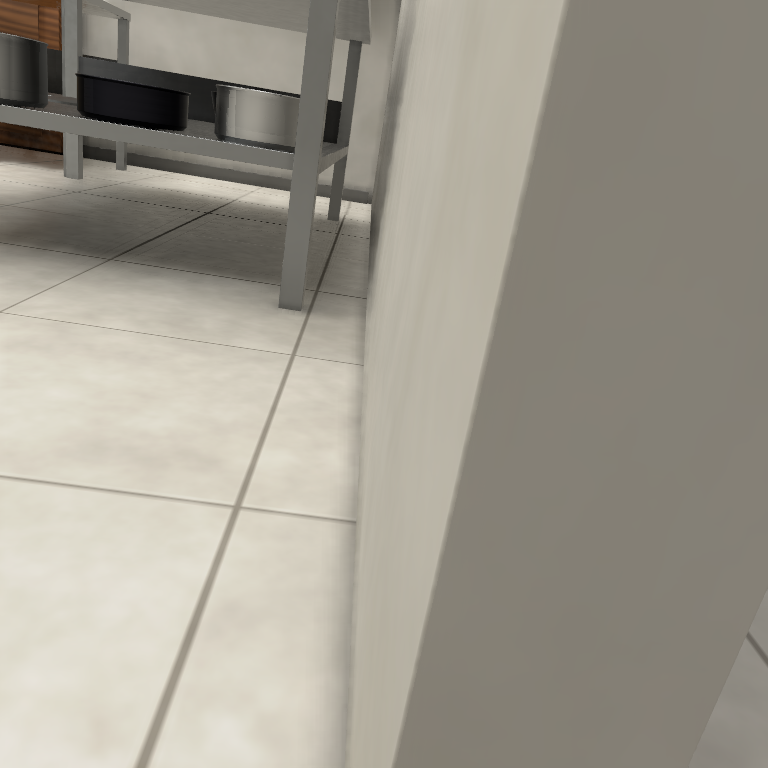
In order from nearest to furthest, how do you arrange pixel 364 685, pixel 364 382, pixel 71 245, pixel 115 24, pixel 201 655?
1. pixel 364 685
2. pixel 201 655
3. pixel 364 382
4. pixel 71 245
5. pixel 115 24

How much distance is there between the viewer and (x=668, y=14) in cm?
18.3

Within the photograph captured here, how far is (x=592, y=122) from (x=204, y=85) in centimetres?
346.7

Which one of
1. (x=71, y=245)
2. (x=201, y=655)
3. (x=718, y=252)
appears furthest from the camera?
(x=71, y=245)

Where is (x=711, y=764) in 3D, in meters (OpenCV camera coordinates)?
(0.282, 0.328, 0.562)

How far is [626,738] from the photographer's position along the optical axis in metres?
0.280

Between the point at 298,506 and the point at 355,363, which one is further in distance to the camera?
the point at 355,363

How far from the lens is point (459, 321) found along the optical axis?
0.905 feet

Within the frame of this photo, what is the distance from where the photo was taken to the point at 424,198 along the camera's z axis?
0.523m

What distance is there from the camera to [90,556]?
68.4 centimetres

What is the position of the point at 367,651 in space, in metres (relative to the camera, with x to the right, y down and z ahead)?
(-0.012, 0.187, 0.457)

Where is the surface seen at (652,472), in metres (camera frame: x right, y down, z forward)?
(0.096, 0.032, 0.234)

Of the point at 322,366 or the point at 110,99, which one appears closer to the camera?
the point at 322,366

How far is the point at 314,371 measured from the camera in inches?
51.27

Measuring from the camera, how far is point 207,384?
3.792 feet

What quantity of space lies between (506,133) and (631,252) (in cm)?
6.6

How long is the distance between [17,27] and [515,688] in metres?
4.965

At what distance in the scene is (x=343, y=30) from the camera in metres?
2.902

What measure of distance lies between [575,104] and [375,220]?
2206 millimetres

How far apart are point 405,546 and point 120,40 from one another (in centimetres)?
433.2

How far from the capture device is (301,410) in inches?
43.94

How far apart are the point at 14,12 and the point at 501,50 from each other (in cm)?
485.7

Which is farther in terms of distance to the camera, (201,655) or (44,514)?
(44,514)
